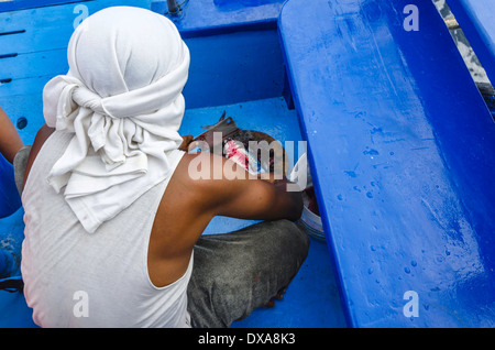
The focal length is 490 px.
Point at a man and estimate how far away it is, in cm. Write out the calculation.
Pixel: (142, 196)
Edge pixels: (76, 29), (197, 326)
Size in pixels = sqrt((197 - 76)^2 + (326 - 29)^2) = 321 px
Actual size ≈ 64.4 cm
Distance from the camera = focal length * actual size / size in pixels = 490 * 64.4 / 321 = 98.3 cm
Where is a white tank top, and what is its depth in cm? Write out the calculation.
Pixel: (94, 260)
Edge pixels: (25, 185), (157, 326)
Size in pixels = sqrt((157 - 25)^2 + (326 - 185)^2) = 193 px
Actual size ≈ 38.7 cm
Distance from the camera = focal length * actual size / size in pixels = 490 * 38.7 / 193 = 98.3 cm
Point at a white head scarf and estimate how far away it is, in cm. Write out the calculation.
Pixel: (118, 110)
Edge pixels: (91, 231), (140, 9)
Size in pixels = sqrt((140 - 91)^2 + (231 - 9)^2) = 227 px
Actual size ≈ 44.6 cm
Distance from the camera = focal length * actual size / size in pixels = 490 * 44.6 / 227 = 96.3 cm
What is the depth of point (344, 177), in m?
1.184
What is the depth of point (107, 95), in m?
0.978
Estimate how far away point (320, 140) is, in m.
1.245
